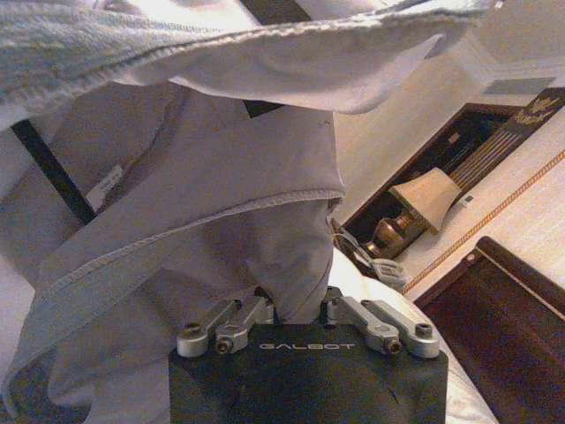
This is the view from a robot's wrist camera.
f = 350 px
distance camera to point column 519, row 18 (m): 2.488
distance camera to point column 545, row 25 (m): 2.349
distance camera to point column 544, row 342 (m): 1.322
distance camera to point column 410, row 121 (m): 3.418
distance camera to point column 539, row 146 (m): 2.132
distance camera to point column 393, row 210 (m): 3.393
